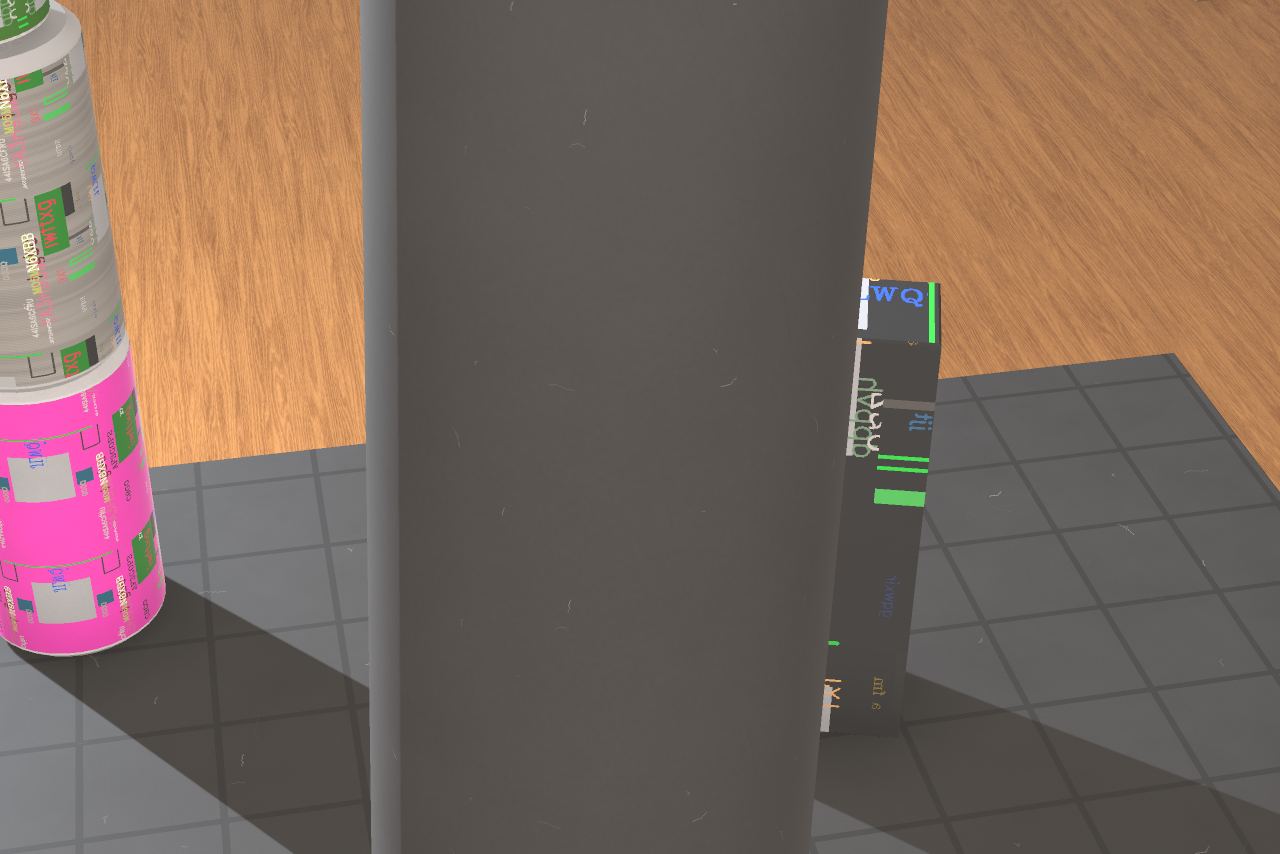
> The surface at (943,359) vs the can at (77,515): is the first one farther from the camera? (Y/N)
Y
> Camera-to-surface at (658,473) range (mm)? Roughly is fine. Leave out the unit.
270
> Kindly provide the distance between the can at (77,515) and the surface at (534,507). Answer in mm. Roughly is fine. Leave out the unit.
526
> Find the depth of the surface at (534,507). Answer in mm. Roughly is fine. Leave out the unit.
273
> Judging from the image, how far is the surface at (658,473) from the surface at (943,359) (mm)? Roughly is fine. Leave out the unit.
2116
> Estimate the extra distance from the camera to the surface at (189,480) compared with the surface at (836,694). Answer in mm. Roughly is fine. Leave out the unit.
132
